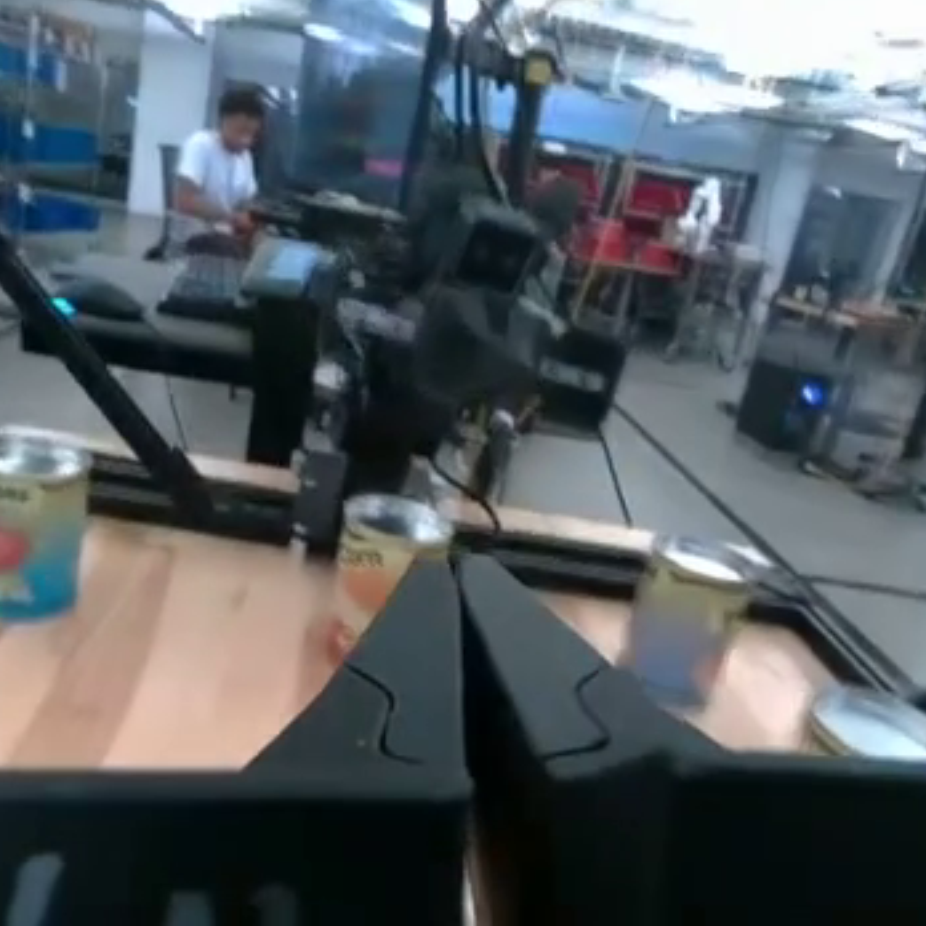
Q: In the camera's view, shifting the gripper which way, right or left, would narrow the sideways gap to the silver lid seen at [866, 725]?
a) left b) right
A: b) right
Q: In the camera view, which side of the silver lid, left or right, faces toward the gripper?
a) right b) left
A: b) left
